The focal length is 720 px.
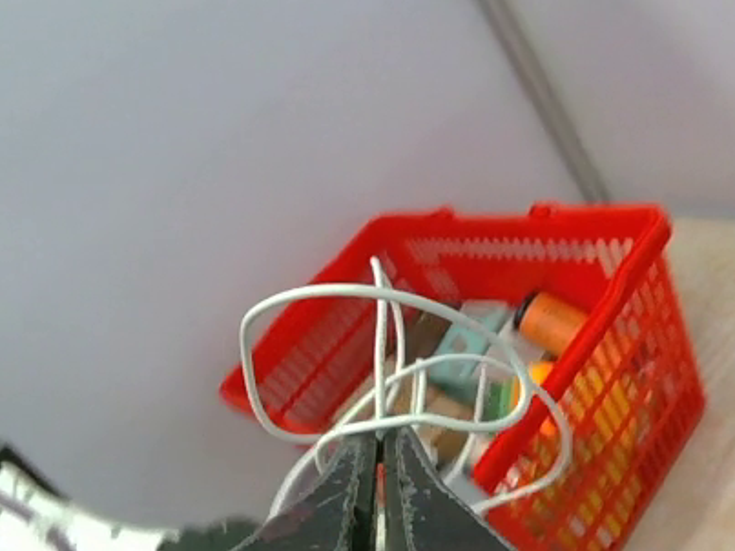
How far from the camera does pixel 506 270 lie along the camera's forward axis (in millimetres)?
807

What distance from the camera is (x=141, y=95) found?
789 mm

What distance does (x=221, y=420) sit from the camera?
0.882 m

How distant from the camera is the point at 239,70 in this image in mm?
832

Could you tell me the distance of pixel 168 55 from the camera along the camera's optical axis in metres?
0.796

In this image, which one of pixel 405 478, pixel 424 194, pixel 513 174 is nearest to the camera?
pixel 405 478

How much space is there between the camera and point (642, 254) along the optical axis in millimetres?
574

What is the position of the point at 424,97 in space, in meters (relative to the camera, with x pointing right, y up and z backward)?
(0.074, 0.228, -0.944)

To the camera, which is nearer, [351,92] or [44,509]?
[44,509]

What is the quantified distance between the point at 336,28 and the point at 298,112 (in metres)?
0.110

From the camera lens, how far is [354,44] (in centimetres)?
89.0

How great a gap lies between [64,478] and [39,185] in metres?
0.327

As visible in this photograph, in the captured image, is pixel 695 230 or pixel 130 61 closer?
pixel 130 61

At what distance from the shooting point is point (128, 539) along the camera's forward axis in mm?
436

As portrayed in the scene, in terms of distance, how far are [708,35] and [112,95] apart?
0.631 meters

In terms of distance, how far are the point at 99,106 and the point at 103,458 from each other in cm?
39.0

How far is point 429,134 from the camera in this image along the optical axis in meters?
0.957

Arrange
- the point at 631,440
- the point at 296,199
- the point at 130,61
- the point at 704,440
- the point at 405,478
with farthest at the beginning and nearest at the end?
the point at 296,199 → the point at 130,61 → the point at 704,440 → the point at 631,440 → the point at 405,478

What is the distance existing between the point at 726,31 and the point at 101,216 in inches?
26.96

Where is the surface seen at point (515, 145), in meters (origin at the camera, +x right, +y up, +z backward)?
(0.210, 0.184, -1.024)

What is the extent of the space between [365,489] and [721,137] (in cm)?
87.3

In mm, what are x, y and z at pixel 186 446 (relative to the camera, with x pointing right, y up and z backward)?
(-220, -208, -867)

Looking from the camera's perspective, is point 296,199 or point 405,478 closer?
point 405,478
